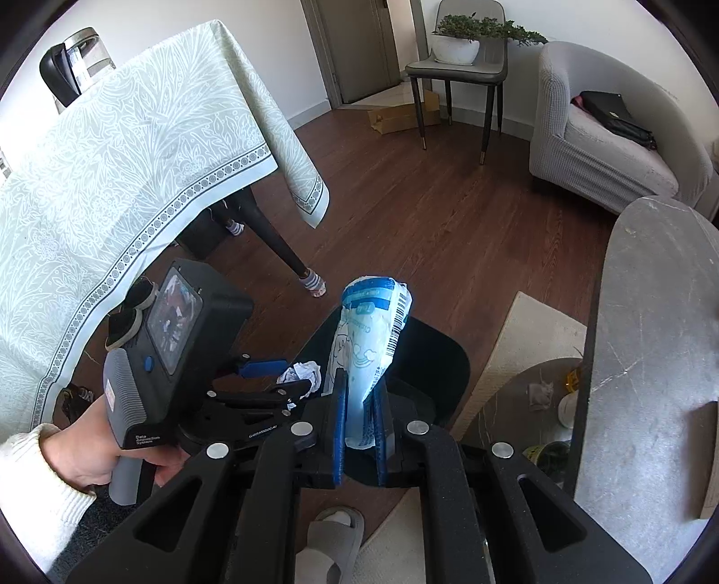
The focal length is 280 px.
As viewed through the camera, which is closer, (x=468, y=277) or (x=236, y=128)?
(x=236, y=128)

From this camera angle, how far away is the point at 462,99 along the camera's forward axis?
1.18 m

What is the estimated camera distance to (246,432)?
0.15 meters

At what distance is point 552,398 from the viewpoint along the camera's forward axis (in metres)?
0.39

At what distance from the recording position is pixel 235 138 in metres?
0.32

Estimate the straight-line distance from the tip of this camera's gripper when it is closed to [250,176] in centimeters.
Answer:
36.6

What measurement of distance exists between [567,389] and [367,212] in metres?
0.83

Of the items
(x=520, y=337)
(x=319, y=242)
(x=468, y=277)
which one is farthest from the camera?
(x=319, y=242)

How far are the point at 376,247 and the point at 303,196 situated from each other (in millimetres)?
422

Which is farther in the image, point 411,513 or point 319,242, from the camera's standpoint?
point 319,242

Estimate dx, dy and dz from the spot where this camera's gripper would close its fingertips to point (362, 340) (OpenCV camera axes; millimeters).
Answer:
(1, -21, -16)

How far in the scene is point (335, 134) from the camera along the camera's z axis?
1436 mm

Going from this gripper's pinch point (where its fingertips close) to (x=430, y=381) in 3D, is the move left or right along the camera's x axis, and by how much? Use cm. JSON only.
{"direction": "right", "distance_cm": 13.9}

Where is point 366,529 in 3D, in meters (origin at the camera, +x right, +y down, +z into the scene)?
(0.016, 0.479, 0.437)

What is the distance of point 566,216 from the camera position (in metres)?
0.79

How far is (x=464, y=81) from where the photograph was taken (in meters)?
0.76

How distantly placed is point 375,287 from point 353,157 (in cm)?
129.7

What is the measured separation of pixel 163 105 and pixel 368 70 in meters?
2.28

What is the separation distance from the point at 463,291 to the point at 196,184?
0.66 m

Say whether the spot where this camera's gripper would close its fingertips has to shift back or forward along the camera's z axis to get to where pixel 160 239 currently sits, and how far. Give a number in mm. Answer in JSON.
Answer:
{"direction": "forward", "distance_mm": 192}

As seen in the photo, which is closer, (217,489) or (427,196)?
(217,489)

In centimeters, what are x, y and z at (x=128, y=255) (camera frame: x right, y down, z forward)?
(-32.6, -6.6, 28.5)

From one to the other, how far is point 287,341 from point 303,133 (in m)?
1.50

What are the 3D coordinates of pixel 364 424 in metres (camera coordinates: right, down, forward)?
(0.002, 0.048, 0.102)

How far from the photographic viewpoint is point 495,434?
0.39 meters

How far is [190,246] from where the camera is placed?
94.4 cm

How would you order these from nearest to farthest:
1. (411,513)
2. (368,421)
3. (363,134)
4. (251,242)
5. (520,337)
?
(368,421) < (411,513) < (520,337) < (251,242) < (363,134)
